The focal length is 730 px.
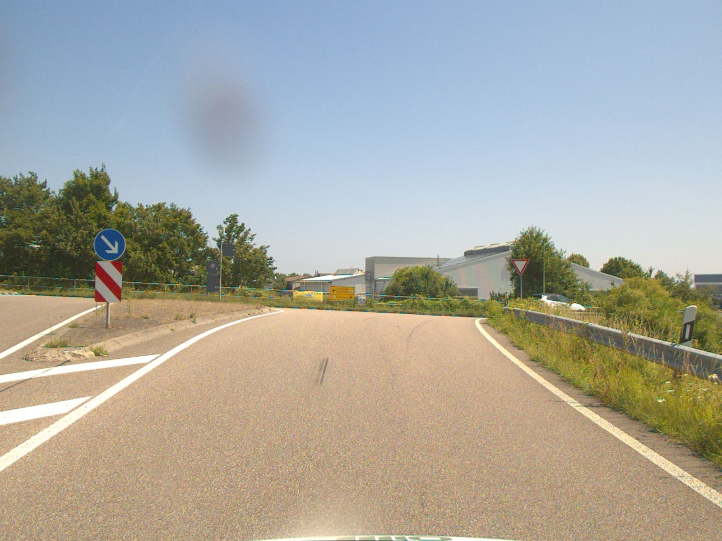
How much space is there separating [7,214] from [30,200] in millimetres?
2022

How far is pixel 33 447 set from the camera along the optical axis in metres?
5.93

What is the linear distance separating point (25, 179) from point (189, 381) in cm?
5188

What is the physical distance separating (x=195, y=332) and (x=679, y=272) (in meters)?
57.0

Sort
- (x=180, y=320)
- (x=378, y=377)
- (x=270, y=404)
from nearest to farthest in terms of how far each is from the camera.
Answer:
(x=270, y=404) → (x=378, y=377) → (x=180, y=320)

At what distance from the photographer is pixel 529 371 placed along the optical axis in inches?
462

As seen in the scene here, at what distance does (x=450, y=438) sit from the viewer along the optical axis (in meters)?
6.62

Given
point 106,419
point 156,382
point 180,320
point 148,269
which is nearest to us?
point 106,419

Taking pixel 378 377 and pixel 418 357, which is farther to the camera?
pixel 418 357

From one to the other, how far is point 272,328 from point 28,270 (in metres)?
42.1

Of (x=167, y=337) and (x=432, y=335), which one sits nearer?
(x=167, y=337)

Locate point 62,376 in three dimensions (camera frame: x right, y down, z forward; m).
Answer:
(-3.84, 1.29, 9.34)

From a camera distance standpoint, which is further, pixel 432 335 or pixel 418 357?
pixel 432 335

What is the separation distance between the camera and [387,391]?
9.10 meters

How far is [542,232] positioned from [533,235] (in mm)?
818

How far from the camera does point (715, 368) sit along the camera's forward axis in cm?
830

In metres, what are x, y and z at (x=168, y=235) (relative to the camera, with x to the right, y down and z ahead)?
(-14.29, -2.46, 53.91)

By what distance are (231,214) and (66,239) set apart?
38.9 feet

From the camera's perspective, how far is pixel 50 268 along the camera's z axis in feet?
173

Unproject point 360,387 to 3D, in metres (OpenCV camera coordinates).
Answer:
(-0.01, 1.40, 9.17)

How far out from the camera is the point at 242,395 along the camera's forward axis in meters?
8.43

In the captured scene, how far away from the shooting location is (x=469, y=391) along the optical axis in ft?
30.8

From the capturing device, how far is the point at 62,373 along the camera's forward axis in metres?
9.60
